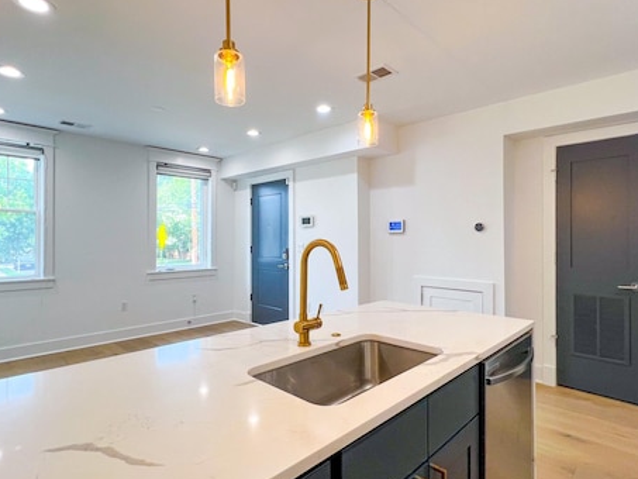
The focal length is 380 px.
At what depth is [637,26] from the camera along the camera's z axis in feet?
7.26

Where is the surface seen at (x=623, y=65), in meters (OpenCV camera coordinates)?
(2.18, -1.25, 2.71)

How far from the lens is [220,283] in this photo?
19.6 ft

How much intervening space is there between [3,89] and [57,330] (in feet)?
8.78

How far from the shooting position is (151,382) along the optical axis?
115cm

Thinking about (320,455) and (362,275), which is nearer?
(320,455)

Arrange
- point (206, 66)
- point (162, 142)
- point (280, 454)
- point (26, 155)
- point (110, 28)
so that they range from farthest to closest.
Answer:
1. point (162, 142)
2. point (26, 155)
3. point (206, 66)
4. point (110, 28)
5. point (280, 454)

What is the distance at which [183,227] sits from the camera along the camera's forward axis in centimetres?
568

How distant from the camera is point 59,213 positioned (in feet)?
14.5

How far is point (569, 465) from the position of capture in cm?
225

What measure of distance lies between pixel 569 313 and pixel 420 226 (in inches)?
61.2

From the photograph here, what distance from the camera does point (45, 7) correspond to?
2.04m

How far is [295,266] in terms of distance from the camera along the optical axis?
5.13m

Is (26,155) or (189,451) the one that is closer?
(189,451)

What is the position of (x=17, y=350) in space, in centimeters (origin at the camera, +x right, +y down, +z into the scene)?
(-331, 121, 416)

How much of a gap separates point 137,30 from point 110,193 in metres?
3.10

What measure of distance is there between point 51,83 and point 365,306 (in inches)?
119

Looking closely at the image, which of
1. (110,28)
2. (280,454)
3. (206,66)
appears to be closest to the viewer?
(280,454)

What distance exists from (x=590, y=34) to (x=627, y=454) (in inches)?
102

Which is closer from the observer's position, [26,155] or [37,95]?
[37,95]

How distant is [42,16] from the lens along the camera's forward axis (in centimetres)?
212

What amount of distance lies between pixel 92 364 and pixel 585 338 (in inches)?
144

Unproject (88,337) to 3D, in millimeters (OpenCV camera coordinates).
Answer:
(-2838, 1200, 4656)
